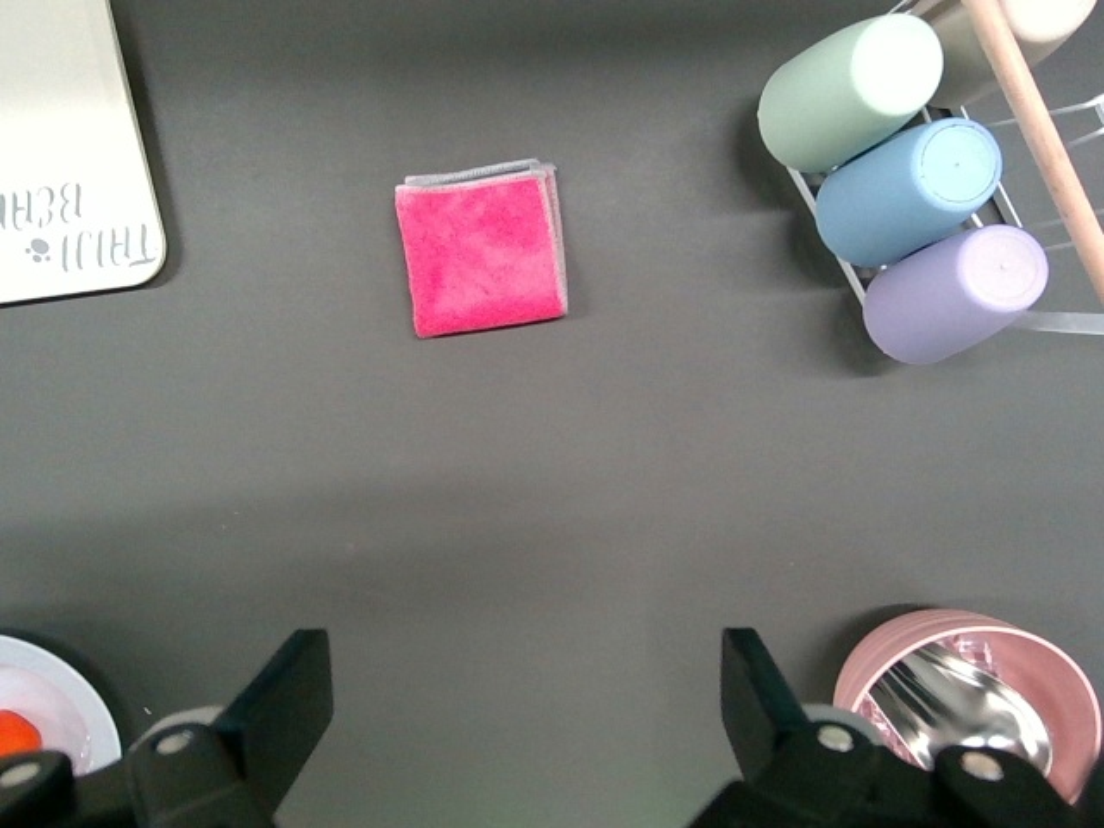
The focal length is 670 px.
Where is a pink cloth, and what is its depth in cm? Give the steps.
Location: (480, 228)
Opposite edges: (473, 172), (494, 327)
Size in pixels = sqrt((494 - 473)^2 + (327 - 172)^2) = 156 px
True size: about 12.0 cm
Depth = focal length * true size / size in pixels = 670 * 12.0 / 156 = 51.5 cm
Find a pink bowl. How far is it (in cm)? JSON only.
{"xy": [1032, 664], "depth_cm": 52.5}
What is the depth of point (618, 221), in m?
0.52
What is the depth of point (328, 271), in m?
0.53
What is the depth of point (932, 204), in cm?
37.4
